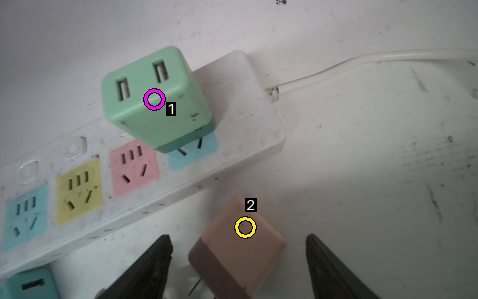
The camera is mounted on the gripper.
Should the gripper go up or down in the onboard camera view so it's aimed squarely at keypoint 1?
I'd say up.
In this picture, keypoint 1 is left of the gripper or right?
Should be left.
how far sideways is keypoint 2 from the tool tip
Maybe 0.006 m right.
